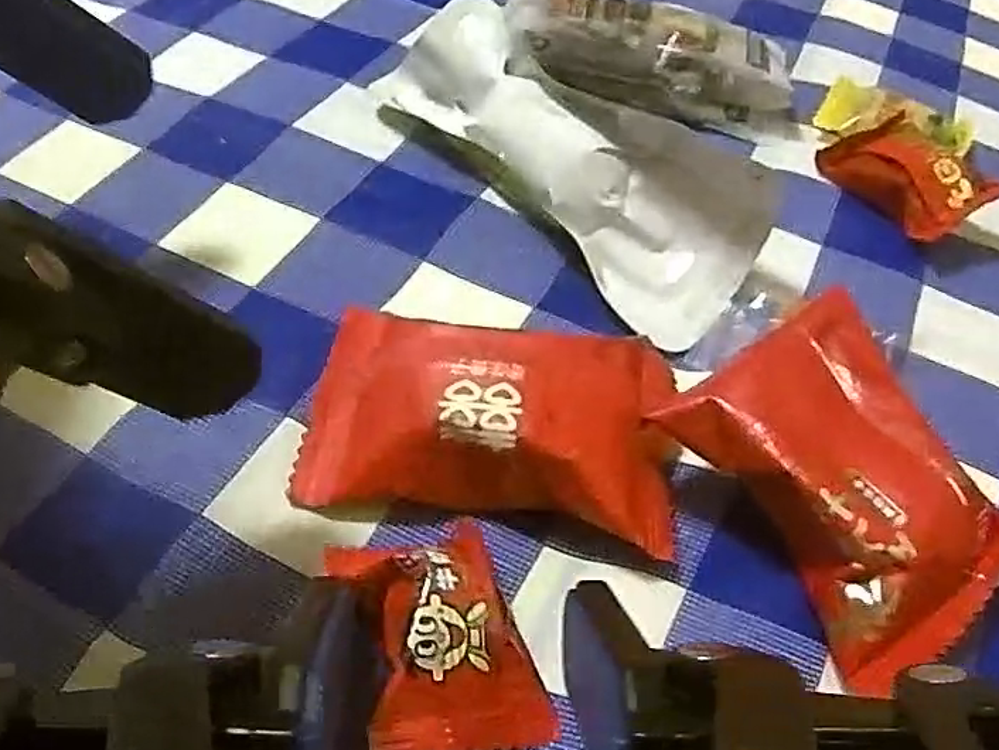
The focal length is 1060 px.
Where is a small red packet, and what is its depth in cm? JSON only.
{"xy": [463, 692], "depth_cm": 15.4}
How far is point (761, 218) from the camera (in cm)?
23.0
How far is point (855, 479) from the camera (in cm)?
16.8
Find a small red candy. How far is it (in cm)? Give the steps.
Location: (456, 418)
Edge pixels: (313, 398), (661, 451)
Span in pixels = √((661 - 313)² + (451 - 398)²) = 352 px
Real span ≈ 6.5 cm
Distance from the camera = focal length × real span / span in pixels = 1060 × 6.5 / 352 = 19.6 cm
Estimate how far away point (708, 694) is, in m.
0.093
